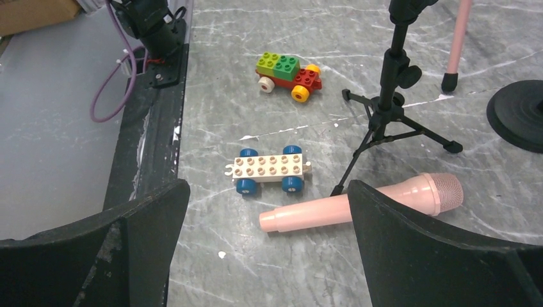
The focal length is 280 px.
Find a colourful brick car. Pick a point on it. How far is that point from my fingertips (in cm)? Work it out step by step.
Where the fingertips would meet: at (265, 187), depth ≈ 14.9 cm
Colourful brick car: at (280, 71), depth ≈ 43.7 cm
Forward = object depth - fingertip depth = 43.7 - 14.9 = 28.8 cm
Right of the fingertips ≈ 1.1 cm
Down from the fingertips ≈ -14.5 cm
Straight-line distance = √(forward² + right² + down²) = √(28.8² + 1.1² + (-14.5)²) = 32.3 cm
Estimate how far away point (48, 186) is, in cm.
47.1
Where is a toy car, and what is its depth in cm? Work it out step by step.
Location: (255, 169)
Edges: (225, 173), (311, 167)
Size in the image = √((311 - 225)² + (173 - 167)²) = 86 px
Physical size ≈ 12.1 cm
Depth = focal length · physical size / size in the image = 280 · 12.1 / 86 = 39.4 cm
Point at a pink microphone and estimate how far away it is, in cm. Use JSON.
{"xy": [430, 193], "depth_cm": 30.2}
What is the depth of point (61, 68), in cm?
64.1
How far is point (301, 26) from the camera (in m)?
0.549
